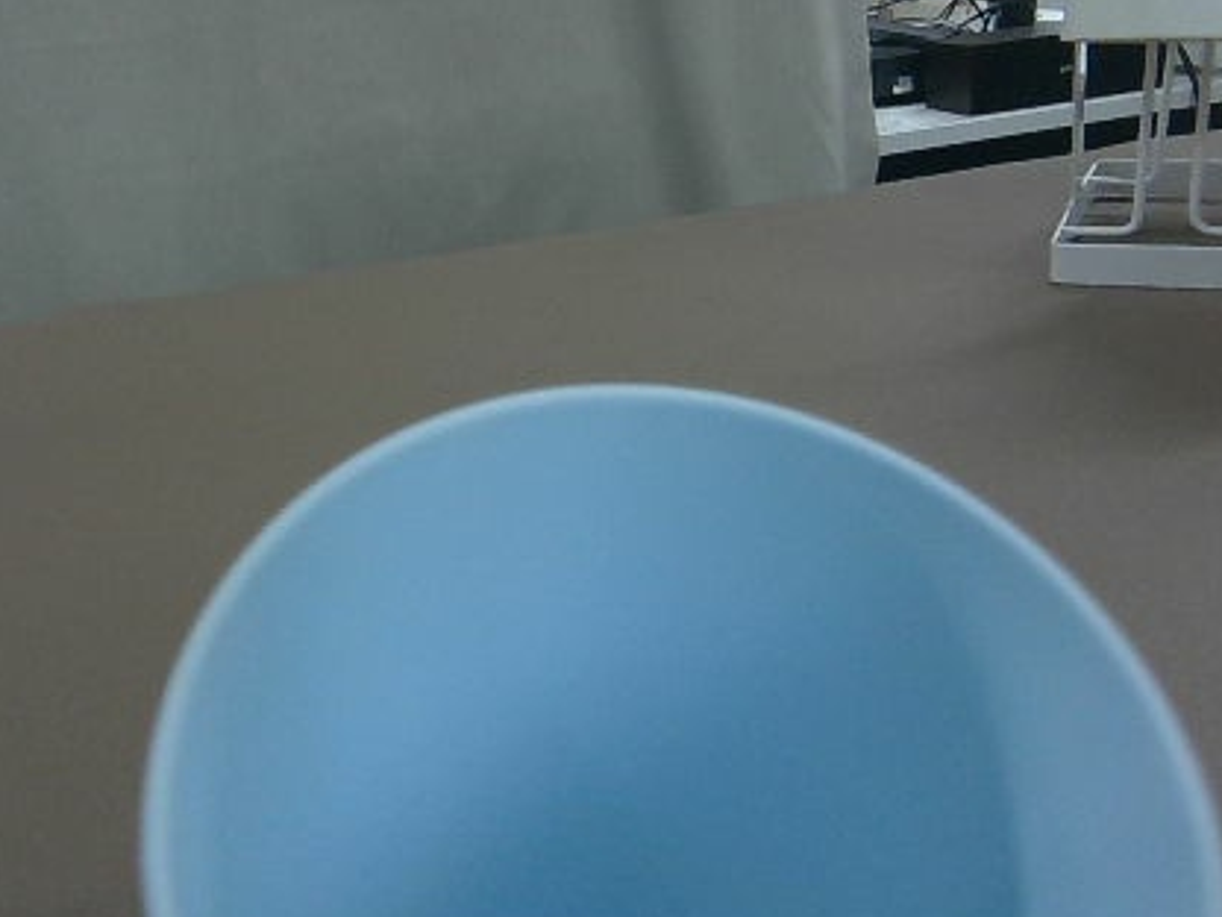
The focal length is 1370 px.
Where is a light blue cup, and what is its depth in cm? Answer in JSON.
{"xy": [609, 692], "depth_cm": 17.7}
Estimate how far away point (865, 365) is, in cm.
40.6
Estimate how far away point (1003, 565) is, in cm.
15.5
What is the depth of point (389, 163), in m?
1.133
